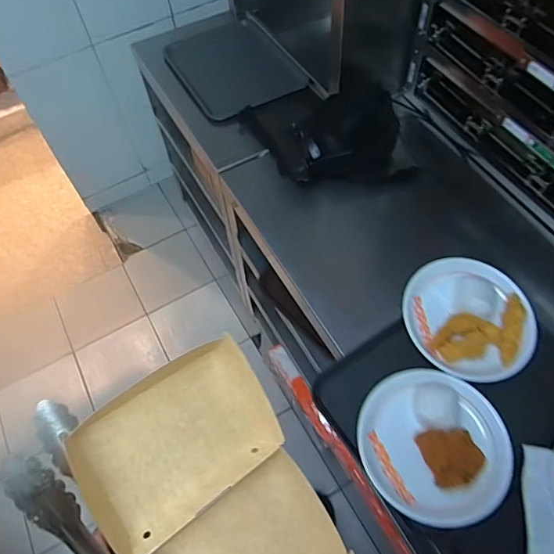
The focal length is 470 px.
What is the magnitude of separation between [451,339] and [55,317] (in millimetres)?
1503

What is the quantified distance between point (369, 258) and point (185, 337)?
85.1 cm

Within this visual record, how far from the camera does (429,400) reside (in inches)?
29.25

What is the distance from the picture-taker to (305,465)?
1.489 meters

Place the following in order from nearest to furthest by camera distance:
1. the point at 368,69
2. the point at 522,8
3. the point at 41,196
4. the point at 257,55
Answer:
the point at 522,8 → the point at 368,69 → the point at 257,55 → the point at 41,196

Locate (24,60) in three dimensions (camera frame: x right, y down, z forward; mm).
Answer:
(-820, -703, 1545)

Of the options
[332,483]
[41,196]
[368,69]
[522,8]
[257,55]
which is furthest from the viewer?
[41,196]

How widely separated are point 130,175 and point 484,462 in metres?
1.734

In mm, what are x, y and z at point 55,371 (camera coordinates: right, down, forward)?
(-778, 332, 1676)

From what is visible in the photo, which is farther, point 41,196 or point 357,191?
point 41,196

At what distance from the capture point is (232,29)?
1.335m

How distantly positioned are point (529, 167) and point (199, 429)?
82.1cm

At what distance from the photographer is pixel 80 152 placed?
1.852 meters

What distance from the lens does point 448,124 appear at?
106.6 cm

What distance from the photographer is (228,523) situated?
47.9cm

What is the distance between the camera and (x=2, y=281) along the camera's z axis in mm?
2048

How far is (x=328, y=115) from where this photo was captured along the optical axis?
38.86 inches

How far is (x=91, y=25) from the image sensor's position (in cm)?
152.7

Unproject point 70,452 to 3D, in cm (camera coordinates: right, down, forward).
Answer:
(-17.1, 14.6, 39.5)

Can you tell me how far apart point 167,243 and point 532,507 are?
1.599 metres

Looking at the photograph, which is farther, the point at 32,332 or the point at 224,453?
the point at 32,332

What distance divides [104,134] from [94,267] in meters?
0.559

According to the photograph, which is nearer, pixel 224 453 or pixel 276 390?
pixel 224 453
